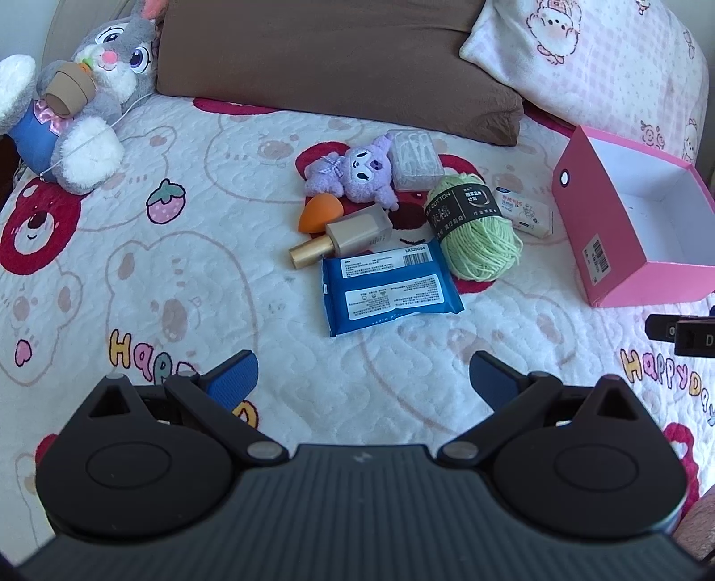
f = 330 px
- What's the straight distance from the surface at (187, 318) over to the surface at (396, 351), in inches? Roughly is fine. Just the number.
= 8
- Let me know the depth of the surface at (627, 354). Give it in inches. Roughly is fine. Just the number.
= 12
- I need the actual distance from the surface at (296, 235) to the surface at (361, 227), not the on-screen one. Give it in inches. Roughly is fine. Just the number.
= 3
- Depth reading at the surface at (489, 126), in inches? Roughly is fine. Just the number.
= 17
- Work out how far the surface at (489, 126) is from the surface at (190, 326). Give it in inches. Roughly is fine. Just the number.
= 18
